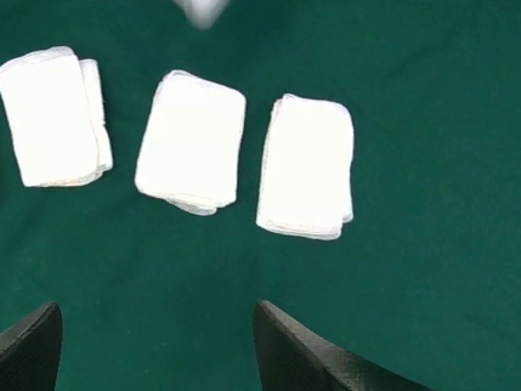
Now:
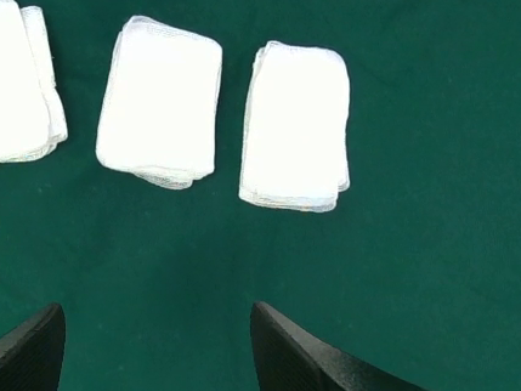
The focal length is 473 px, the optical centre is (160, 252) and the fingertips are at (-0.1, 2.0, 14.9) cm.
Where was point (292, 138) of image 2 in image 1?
[303, 175]
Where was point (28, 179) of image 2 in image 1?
[76, 201]
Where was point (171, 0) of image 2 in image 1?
[205, 58]
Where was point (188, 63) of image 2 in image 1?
[216, 109]
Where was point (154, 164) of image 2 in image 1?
[184, 192]
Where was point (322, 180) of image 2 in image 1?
[328, 211]
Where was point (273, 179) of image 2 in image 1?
[286, 208]
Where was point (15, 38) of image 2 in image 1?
[73, 84]
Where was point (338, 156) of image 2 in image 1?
[342, 192]
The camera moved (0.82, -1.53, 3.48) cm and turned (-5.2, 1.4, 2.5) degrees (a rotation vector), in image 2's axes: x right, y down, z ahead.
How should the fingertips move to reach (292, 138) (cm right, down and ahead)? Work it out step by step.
Same point in image 1: (303, 175)
Lens distortion: small
Corrected for the turn = (303, 175) rotated by (5.2, -1.4, -2.5) degrees = (289, 125)
Shift in y = 125 - 138 = -13 px
Pixels from centre = 125 - 252 = -127 px
Depth = (focal length · move down - pixels from centre · move ahead) / shift = (473 · (-1.53) - (-127) · 3.48) / (-13) = (-723.69 - (-441.96)) / (-13) = -281.73 / (-13) = 21.7 cm
Right of the camera = (x - centre x) · depth / focal length = (292 - 160) · 21.7 / 473 = 6.1 cm
Down from the camera = (y - centre y) · depth / focal length = (138 - 252) · 21.7 / 473 = -5.2 cm
Offset = (right, down, depth) - fingertips = (6.1, -5.2, 21.7) - (-0.1, 2.0, 14.9) = (6.2, -7.2, 6.8) cm
Between the fingers? no
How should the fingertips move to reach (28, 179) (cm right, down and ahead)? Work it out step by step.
Same point in image 1: (76, 201)
Lens distortion: small
Corrected for the turn = (76, 201) rotated by (5.2, -1.4, -2.5) degrees = (60, 161)
Shift in x = 60 - 28 = 32 px
Pixels from centre = 60 - 160 = -100 px
Depth = (focal length · move right - pixels from centre · move ahead) / shift = (473 · 0.82 - (-100) · 3.48) / 32 = (387.86 - (-348)) / 32 = 735.86 / 32 = 23.0 cm
Right of the camera = (x - centre x) · depth / focal length = (28 - 160) · 23.0 / 473 = -6.4 cm
Down from the camera = (y - centre y) · depth / focal length = (179 - 252) · 23.0 / 473 = -3.5 cm
Offset = (right, down, depth) - fingertips = (-6.4, -3.5, 23.0) - (-0.1, 2.0, 14.9) = (-6.3, -5.5, 8.1) cm
Between the fingers? no
